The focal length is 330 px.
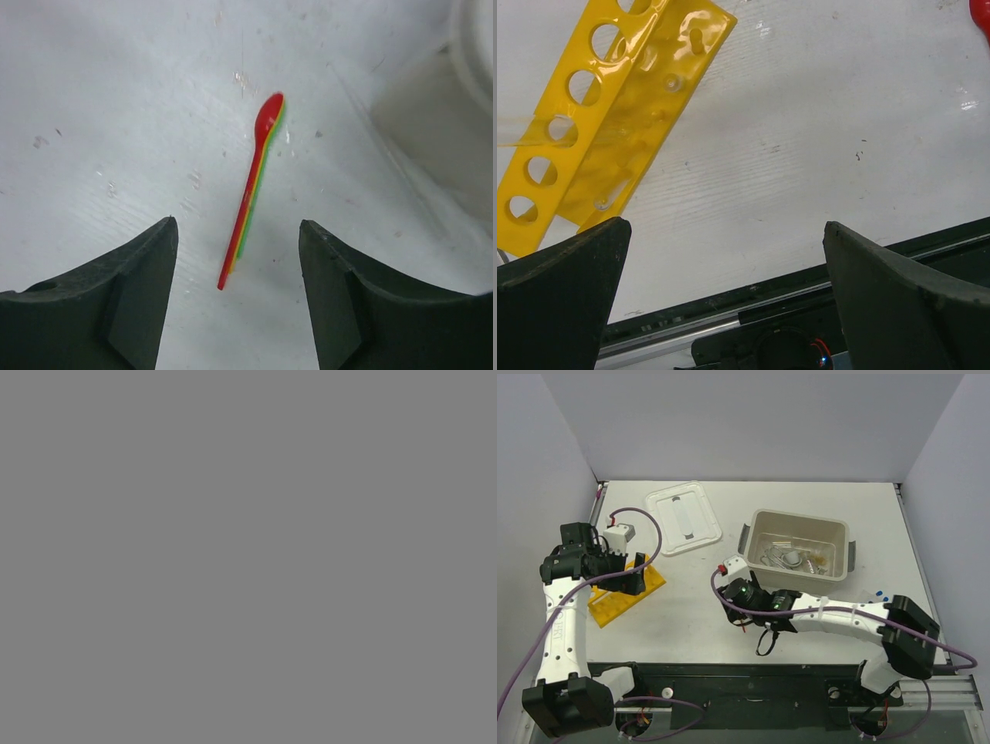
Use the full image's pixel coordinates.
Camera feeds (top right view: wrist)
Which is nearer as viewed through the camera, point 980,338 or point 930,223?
point 980,338

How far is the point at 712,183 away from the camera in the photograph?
1.071 feet

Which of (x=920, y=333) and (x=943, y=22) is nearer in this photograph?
(x=920, y=333)

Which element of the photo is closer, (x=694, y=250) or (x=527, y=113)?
(x=527, y=113)

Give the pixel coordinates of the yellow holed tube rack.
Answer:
[612, 115]

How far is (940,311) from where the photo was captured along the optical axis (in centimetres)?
6.4

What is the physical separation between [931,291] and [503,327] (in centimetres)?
9.2

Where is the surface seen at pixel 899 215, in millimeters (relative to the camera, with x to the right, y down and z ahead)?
(167, 33, 357)

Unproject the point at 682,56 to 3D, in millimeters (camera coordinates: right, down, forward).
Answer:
(-52, -108, 281)

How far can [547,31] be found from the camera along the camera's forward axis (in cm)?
27.4

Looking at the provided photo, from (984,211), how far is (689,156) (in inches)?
12.74

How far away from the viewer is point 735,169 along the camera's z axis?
1.066 ft

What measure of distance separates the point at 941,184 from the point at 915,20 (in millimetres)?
164

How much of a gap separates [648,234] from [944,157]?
312 mm

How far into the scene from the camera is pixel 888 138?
0.330m

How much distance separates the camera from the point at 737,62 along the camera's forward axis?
0.972 feet

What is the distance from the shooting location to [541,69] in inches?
11.08

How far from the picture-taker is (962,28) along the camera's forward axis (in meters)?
0.307
